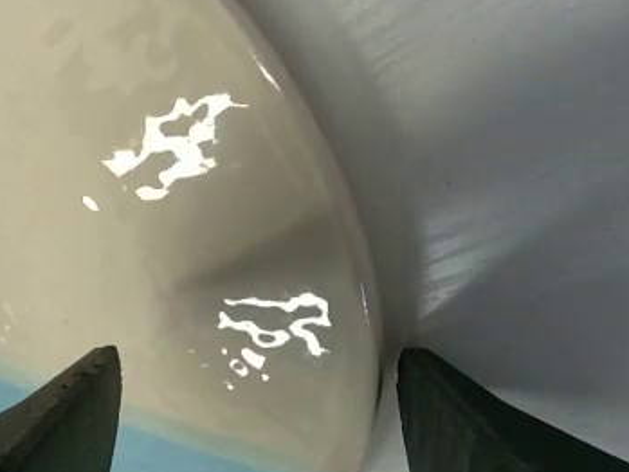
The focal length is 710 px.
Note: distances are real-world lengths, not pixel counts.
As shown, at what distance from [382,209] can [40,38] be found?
3.11 inches

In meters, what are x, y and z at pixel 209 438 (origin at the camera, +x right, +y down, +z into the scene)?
(-0.027, 0.053, 0.181)

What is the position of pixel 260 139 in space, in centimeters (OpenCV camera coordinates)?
(-1.1, -1.9, 13.9)

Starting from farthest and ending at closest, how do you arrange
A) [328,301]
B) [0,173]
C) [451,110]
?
[0,173]
[328,301]
[451,110]

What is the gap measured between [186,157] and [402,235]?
4.6cm

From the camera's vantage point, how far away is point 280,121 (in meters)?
0.13

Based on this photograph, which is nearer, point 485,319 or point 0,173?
point 485,319

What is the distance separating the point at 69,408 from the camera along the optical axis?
0.11 meters

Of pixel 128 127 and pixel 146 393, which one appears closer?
pixel 128 127

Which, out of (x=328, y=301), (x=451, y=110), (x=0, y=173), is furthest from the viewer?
(x=0, y=173)

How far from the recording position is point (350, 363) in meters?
0.15

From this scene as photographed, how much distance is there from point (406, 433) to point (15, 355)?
11.8 centimetres

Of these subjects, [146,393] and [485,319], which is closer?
[485,319]

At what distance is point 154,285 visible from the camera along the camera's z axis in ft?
0.54

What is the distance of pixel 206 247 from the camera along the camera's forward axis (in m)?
0.15

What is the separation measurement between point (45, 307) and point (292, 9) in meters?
0.10

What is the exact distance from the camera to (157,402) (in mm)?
181

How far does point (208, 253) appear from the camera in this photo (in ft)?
0.51

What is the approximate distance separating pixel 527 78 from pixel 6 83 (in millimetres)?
109

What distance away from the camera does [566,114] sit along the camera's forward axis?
0.12 metres

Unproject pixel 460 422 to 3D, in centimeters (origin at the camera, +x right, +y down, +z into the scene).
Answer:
(2.1, 2.7, 10.5)

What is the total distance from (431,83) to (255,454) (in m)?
0.10

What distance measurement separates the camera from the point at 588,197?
12.2 centimetres
